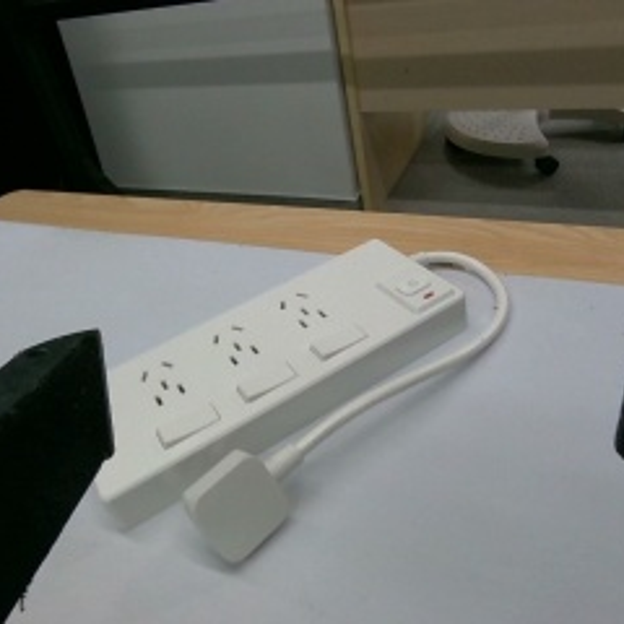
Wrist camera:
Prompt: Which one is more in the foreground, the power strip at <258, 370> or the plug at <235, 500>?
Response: The plug is closest.

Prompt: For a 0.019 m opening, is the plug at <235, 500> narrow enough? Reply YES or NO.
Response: NO.

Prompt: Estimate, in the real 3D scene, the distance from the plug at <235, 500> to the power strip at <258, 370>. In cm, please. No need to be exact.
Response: They're about 8 cm apart.

